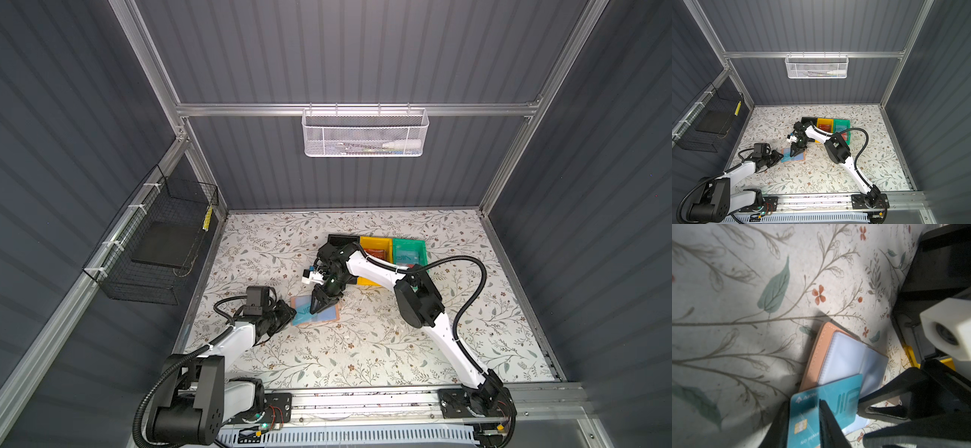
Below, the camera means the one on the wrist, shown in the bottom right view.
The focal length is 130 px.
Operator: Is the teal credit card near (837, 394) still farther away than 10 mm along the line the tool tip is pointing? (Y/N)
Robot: Y
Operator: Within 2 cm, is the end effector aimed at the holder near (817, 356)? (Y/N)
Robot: N
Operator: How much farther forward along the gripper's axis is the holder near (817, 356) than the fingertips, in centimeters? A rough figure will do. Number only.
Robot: 2
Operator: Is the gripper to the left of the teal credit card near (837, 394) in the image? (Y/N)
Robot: Y
